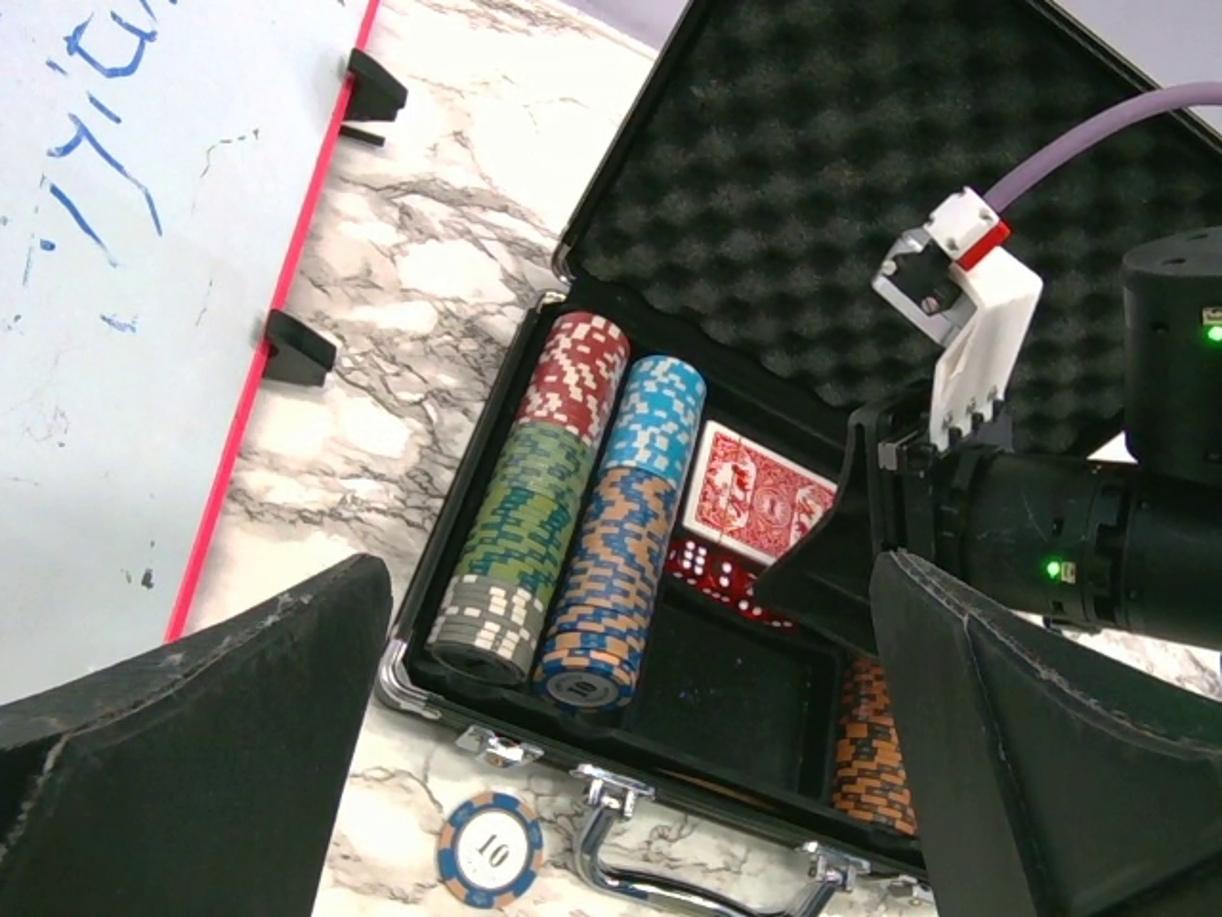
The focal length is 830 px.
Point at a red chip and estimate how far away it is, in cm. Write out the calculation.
Pixel: (579, 367)
Opposite edges: (537, 362), (617, 388)
Apparent size = √((617 − 537)² + (388 − 362)²) = 84 px
True size ≈ 3.8 cm
Distance from the camera = focal length × true size / apparent size = 830 × 3.8 / 84 = 37.5 cm
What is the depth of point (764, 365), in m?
0.437
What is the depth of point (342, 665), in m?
0.126
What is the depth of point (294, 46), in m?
0.356
